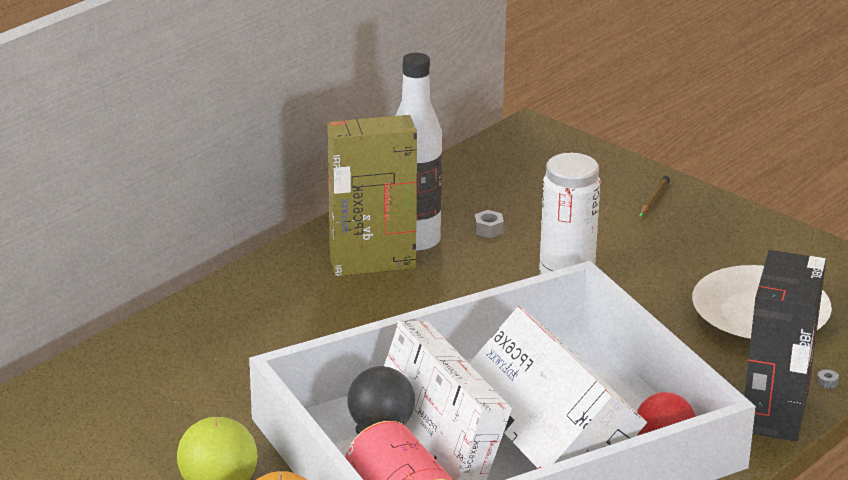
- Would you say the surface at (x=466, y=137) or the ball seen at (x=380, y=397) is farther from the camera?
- the surface at (x=466, y=137)
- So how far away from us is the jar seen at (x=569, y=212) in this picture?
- 7.3 ft
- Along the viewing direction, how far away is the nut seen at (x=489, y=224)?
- 7.8 ft
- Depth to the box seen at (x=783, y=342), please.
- 6.5 ft
